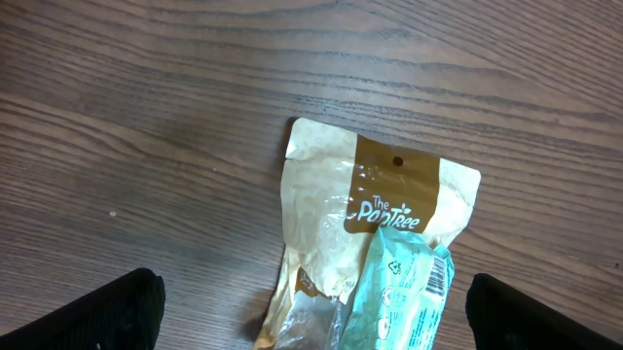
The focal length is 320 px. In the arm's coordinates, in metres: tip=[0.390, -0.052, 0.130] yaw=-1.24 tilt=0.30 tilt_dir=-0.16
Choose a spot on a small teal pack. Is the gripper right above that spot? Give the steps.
Small teal pack: at (407, 275)
Going straight down, the gripper lands at: (286, 197)
Offset right in the image ~ 0.075 m
Offset up in the image ~ -0.048 m
Image right, in the arm's axes = (cos(yaw), sin(yaw)) = (cos(-1.24), sin(-1.24)) = (0.325, -0.946)
Image up, in the arm's axes = (-sin(yaw), cos(yaw)) = (0.946, 0.325)
Move = offset right * image right + offset up * image up = 0.075 * (0.325, -0.946) + (-0.048) * (0.946, 0.325) = (-0.021, -0.087) m
Goal = tip + move = (0.390, -0.052) + (-0.021, -0.087) = (0.369, -0.139) m
Length of the move = sqrt((-0.021)**2 + (-0.087)**2) = 0.089 m
Lined up (within 0.02 m)? 0.089 >= 0.02, so no
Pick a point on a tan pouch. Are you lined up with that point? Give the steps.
Tan pouch: at (362, 184)
Going straight down, the gripper lands at: (286, 197)
Offset right in the image ~ 0.048 m
Offset up in the image ~ 0.009 m
Image right, in the arm's axes = (cos(yaw), sin(yaw)) = (cos(-1.24), sin(-1.24)) = (0.325, -0.946)
Image up, in the arm's axes = (-sin(yaw), cos(yaw)) = (0.946, 0.325)
Move = offset right * image right + offset up * image up = 0.048 * (0.325, -0.946) + 0.009 * (0.946, 0.325) = (0.024, -0.042) m
Goal = tip + move = (0.390, -0.052) + (0.024, -0.042) = (0.414, -0.094) m
Length of the move = sqrt(0.024**2 + (-0.042)**2) = 0.048 m
Lined up (within 0.02 m)? 0.048 >= 0.02, so no
